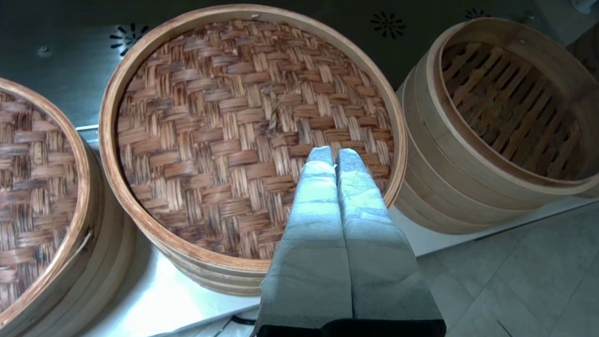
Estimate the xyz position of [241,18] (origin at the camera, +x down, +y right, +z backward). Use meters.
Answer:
(-0.152, -0.059, -0.342)

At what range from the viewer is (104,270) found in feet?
1.061

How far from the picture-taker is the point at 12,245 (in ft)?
0.892

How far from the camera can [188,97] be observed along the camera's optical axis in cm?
29.1

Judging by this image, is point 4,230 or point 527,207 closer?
point 4,230

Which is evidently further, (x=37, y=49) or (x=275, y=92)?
(x=37, y=49)

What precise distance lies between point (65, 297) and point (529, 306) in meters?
1.749

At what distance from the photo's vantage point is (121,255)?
0.358 m

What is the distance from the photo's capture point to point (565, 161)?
1.411 ft

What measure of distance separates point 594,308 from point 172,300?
1916mm

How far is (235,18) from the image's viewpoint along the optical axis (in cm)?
34.0

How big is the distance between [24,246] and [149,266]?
0.138 m

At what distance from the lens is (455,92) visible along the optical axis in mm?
428

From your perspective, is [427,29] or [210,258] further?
[427,29]

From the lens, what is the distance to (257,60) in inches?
12.43

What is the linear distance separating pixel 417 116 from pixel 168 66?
11.40 inches

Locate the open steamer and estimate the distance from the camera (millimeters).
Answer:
[520, 110], 440 millimeters

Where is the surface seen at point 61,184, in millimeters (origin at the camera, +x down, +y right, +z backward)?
(15, -213, -301)
